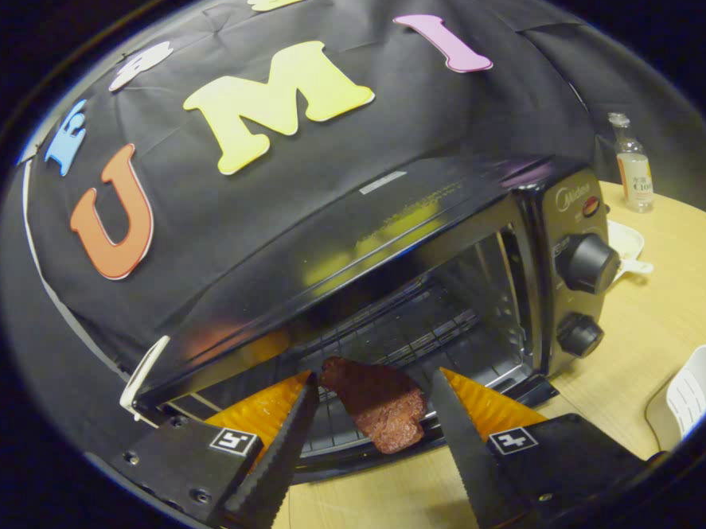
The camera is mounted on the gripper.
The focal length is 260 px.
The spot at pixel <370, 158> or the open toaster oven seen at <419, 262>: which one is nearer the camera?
open toaster oven seen at <419, 262>
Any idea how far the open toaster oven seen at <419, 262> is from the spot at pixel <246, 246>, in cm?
45.5
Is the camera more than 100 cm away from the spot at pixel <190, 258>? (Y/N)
N
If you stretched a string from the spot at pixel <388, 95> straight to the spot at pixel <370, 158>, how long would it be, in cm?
18.1
